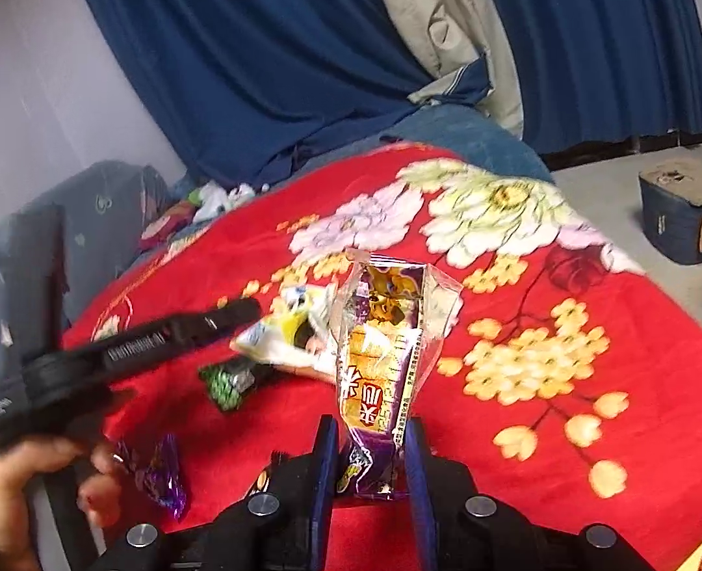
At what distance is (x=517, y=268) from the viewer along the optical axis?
0.27 metres

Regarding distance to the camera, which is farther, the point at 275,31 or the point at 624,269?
the point at 275,31

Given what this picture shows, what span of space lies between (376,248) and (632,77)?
6.066 ft

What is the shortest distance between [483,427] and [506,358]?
53 millimetres

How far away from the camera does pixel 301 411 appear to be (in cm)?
24.4

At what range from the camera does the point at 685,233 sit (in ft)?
2.81

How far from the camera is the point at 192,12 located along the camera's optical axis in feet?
4.31

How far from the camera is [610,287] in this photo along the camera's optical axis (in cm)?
21.5

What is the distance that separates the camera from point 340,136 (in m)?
1.48

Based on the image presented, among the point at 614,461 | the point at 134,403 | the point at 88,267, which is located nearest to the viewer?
the point at 614,461

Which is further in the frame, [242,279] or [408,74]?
[408,74]

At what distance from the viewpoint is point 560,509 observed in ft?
0.43

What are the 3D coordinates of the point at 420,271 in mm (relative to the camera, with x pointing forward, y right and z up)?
(121, 21, 4)

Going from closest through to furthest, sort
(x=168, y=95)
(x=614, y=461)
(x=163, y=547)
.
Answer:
1. (x=163, y=547)
2. (x=614, y=461)
3. (x=168, y=95)

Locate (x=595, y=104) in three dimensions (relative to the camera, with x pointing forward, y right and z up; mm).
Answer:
(1451, 1096, 874)

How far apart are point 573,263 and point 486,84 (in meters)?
1.39

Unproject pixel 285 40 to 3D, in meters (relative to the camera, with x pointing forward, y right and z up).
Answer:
(1.459, -0.290, 1.053)

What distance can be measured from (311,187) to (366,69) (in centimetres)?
116.1

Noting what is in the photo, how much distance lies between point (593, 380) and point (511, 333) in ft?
0.22

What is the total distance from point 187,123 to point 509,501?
68.97 inches

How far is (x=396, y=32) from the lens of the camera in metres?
1.39

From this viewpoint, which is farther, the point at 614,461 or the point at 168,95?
the point at 168,95

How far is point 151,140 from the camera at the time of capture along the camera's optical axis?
1719 mm
